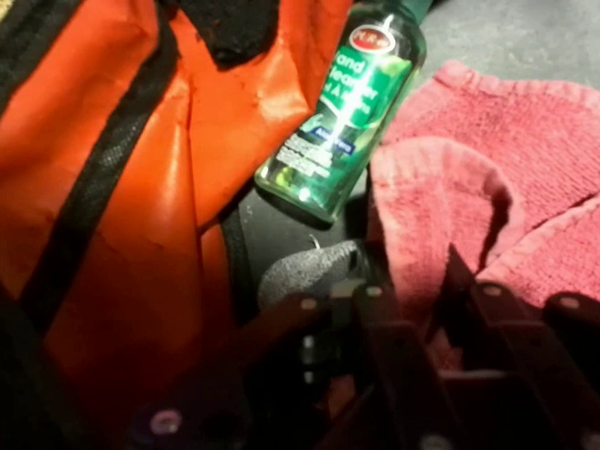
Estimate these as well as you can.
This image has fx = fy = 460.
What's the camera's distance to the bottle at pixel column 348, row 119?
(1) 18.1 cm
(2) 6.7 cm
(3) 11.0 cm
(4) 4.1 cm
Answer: 1
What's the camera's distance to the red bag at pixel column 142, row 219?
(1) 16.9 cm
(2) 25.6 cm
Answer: 1
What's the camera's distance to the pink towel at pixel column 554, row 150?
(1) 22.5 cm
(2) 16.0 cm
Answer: 2
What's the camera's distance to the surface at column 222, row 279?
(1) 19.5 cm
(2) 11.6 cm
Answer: 1
